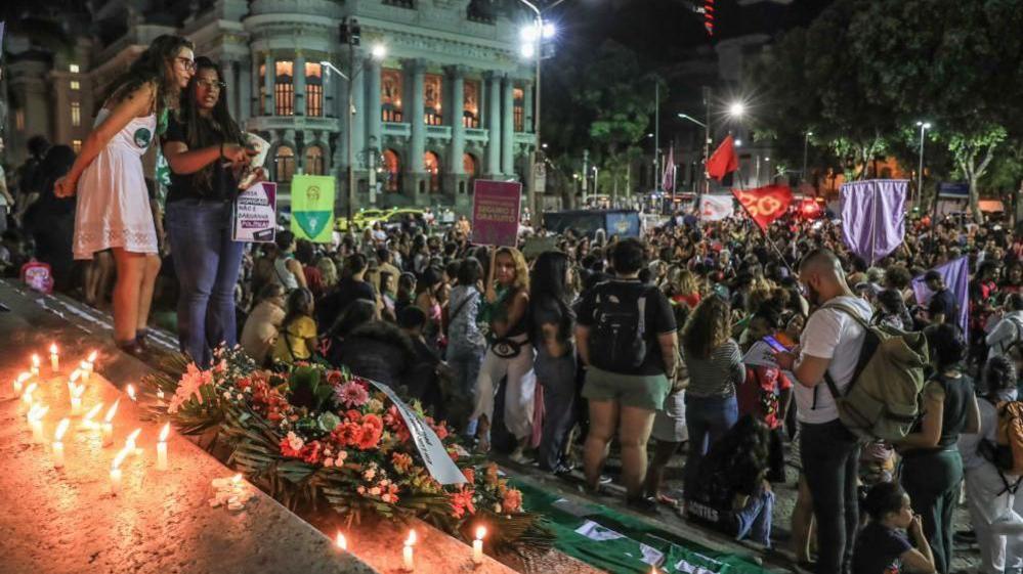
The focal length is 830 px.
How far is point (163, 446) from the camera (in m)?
3.002
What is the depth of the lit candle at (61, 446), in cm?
311.9
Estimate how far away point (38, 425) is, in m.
3.371
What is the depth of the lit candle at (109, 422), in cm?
331.6
